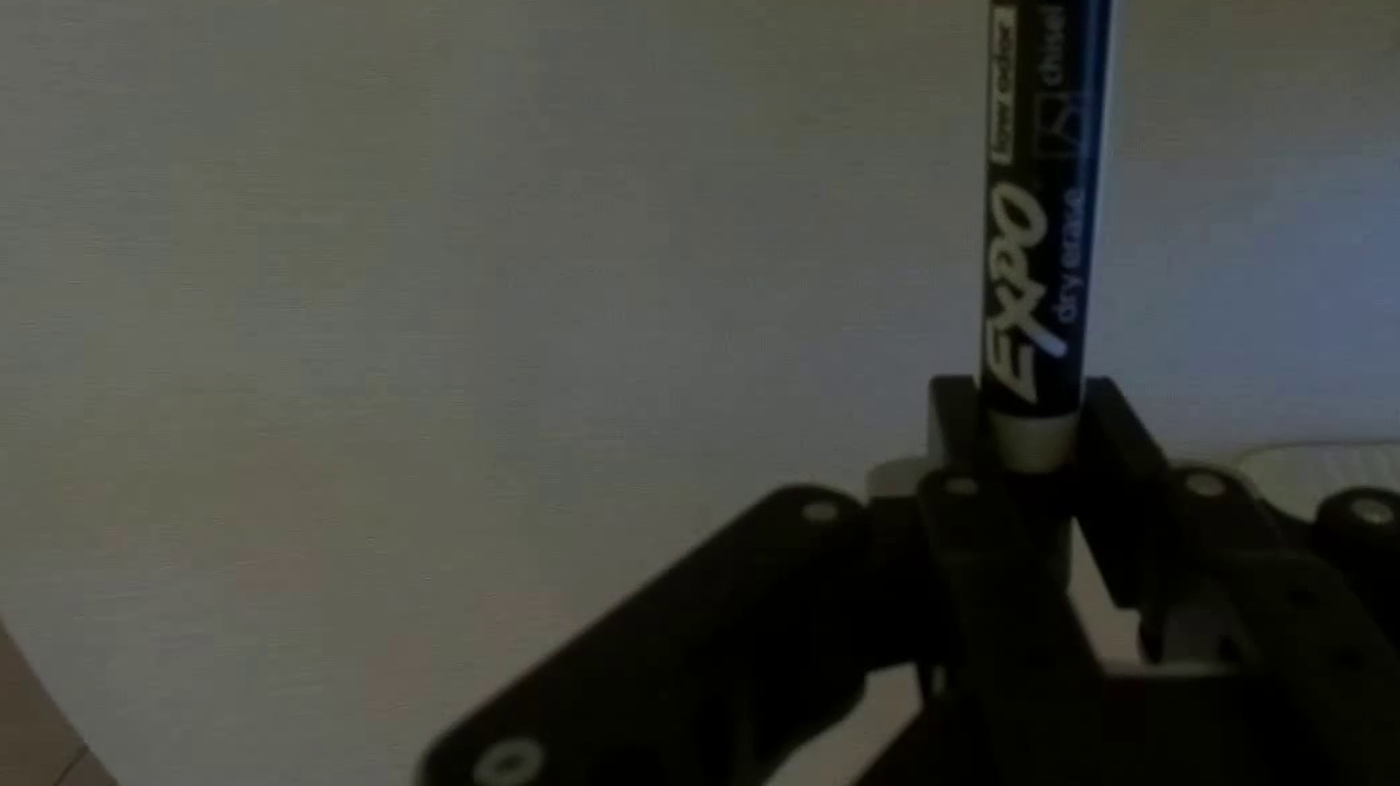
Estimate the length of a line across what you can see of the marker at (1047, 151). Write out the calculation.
Real span ≈ 1.5 cm
Endpoints: (987, 149), (1100, 153)
Span in the image = √((1100 - 987)² + (153 - 149)²) = 113 px
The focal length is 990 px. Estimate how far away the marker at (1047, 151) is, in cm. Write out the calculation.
Depth = focal length · real span / span in the image = 990 · 1.5 / 113 = 13.1 cm
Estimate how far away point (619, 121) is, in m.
0.242
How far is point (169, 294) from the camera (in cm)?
28.9
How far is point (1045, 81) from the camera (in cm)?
13.1
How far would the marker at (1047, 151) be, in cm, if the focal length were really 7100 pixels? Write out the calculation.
Depth = focal length · real span / span in the image = 7100 · 1.5 / 113 = 94.2 cm
